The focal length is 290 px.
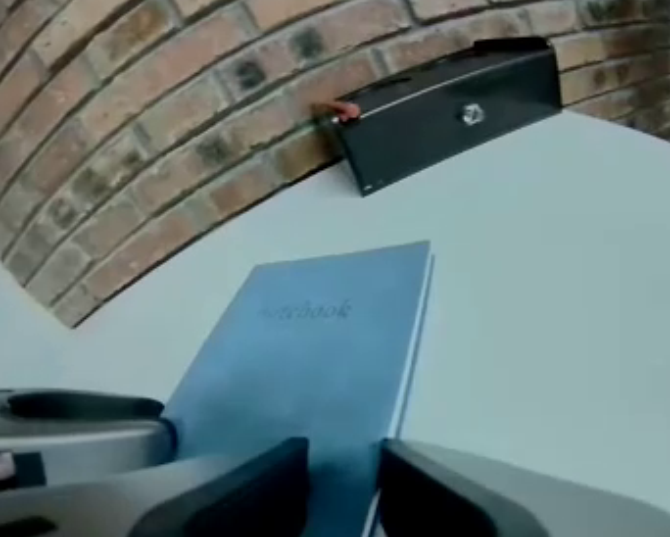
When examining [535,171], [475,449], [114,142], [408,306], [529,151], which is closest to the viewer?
[475,449]

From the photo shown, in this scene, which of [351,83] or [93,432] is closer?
[93,432]

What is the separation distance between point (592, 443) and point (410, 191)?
221mm

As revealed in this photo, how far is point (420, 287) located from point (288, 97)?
1.033 feet

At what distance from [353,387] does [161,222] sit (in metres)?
0.386

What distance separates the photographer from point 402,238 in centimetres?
20.3

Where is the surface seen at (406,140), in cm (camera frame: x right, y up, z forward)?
(6.3, 11.6, 25.4)

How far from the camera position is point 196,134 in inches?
13.53

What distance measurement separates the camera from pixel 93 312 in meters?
0.437

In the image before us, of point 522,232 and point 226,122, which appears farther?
point 226,122

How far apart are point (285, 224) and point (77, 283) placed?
386mm

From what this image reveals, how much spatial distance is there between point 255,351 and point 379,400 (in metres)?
0.073

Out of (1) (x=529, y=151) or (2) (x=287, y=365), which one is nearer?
(2) (x=287, y=365)

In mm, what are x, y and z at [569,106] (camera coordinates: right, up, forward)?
(393, 289, 397)

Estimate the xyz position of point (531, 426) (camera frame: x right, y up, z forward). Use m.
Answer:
(0.072, -0.056, 0.085)

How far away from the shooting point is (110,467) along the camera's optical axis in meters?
0.098

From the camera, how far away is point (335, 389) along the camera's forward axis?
0.125 m

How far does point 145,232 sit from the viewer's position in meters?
0.391

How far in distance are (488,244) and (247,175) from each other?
1.052ft

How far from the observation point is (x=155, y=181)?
36.1 cm

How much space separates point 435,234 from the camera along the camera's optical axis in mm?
191

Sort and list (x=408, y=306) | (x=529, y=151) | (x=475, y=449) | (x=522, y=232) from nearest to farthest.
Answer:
(x=475, y=449) < (x=408, y=306) < (x=522, y=232) < (x=529, y=151)

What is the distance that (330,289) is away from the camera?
0.526 ft
